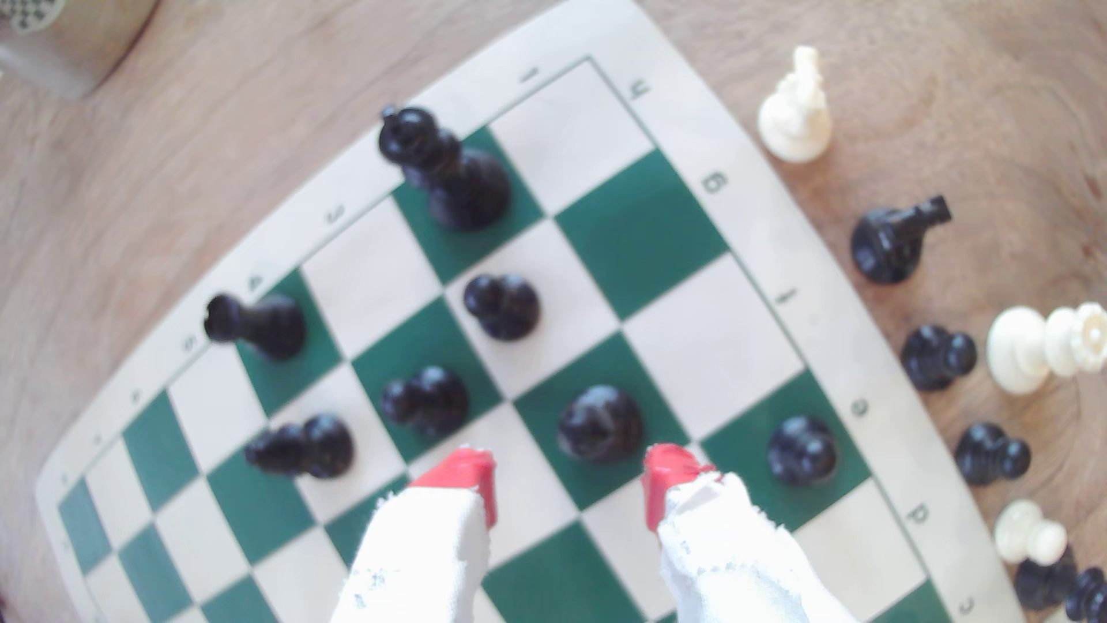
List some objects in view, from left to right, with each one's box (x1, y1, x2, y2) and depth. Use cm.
green white chessboard: [37, 0, 1023, 623]; 21.1 cm
black chess piece: [204, 294, 306, 361]; 19.9 cm
black chess piece: [243, 414, 355, 479]; 19.4 cm
black chess piece: [379, 106, 511, 231]; 19.0 cm
black chess piece: [382, 366, 469, 436]; 18.9 cm
black chess piece: [464, 274, 540, 341]; 17.7 cm
black chess piece: [558, 385, 643, 463]; 16.0 cm
white chess piece: [758, 46, 832, 163]; 17.6 cm
black chess piece: [768, 415, 838, 486]; 15.9 cm
black chess piece: [851, 195, 952, 284]; 16.6 cm
black chess piece: [901, 325, 977, 391]; 17.2 cm
black chess piece: [954, 422, 1031, 485]; 16.6 cm
white chess piece: [986, 302, 1107, 394]; 16.2 cm
white chess piece: [994, 499, 1068, 566]; 16.1 cm
black chess piece: [1014, 547, 1077, 611]; 15.6 cm

